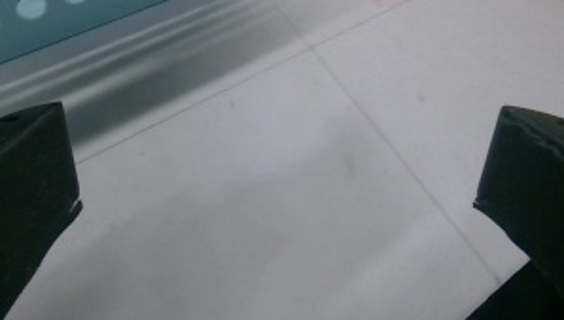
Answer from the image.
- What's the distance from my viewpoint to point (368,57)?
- Depth: 17.0 centimetres.
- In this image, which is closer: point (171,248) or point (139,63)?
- Point (171,248).
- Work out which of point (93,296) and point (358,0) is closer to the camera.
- Point (93,296) is closer to the camera.
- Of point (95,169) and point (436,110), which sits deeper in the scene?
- Looks like point (436,110).
